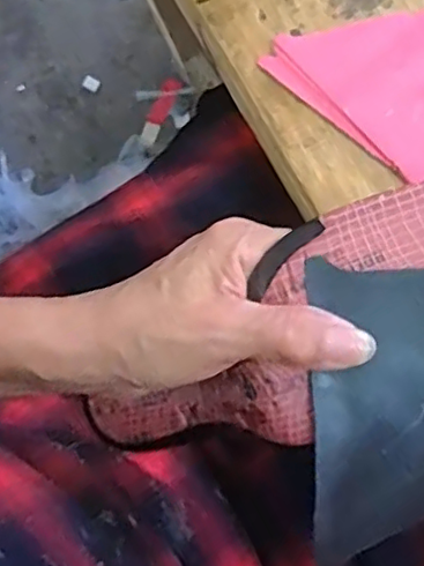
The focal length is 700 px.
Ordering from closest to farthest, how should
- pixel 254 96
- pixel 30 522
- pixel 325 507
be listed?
pixel 30 522, pixel 325 507, pixel 254 96

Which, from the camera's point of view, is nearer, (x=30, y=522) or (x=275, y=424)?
(x=30, y=522)

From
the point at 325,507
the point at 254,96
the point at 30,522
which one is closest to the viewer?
the point at 30,522

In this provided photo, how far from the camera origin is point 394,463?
0.979 feet

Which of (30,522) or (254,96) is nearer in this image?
(30,522)

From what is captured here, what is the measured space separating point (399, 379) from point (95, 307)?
0.423 ft

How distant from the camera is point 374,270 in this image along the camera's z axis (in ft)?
0.936

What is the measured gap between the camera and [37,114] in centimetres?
115.2

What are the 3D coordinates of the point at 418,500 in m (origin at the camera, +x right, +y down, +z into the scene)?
(0.087, 0.089, 0.301)

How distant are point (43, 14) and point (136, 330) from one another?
1.009 m

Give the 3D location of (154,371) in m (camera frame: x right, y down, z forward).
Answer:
(-0.022, 0.034, 0.294)

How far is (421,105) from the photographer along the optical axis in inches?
14.86

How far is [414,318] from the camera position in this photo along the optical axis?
0.927ft

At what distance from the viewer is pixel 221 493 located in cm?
44.4

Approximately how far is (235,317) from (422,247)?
0.271 ft

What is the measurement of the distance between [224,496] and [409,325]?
207mm

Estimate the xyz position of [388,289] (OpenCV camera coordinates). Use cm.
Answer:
(7.2, 0.3, 28.3)

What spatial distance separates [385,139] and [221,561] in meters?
0.247

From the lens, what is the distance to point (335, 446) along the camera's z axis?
0.974 feet

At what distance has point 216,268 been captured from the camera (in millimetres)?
297

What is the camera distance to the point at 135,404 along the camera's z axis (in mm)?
390

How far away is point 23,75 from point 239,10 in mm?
831
